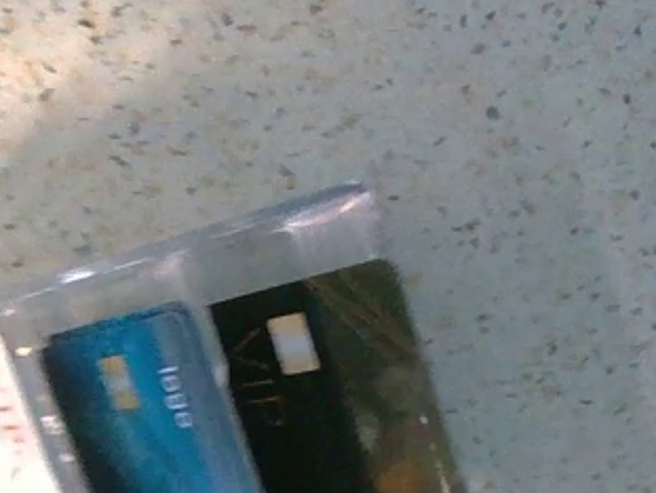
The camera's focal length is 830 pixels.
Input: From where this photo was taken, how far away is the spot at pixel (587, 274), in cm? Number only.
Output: 20.2
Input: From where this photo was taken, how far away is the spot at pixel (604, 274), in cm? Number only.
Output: 20.2
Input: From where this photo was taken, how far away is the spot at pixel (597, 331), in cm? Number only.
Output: 20.2
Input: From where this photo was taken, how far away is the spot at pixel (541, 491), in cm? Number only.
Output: 20.2
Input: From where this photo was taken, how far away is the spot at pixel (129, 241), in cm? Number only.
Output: 20.1
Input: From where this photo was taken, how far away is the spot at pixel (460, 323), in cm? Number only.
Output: 20.2
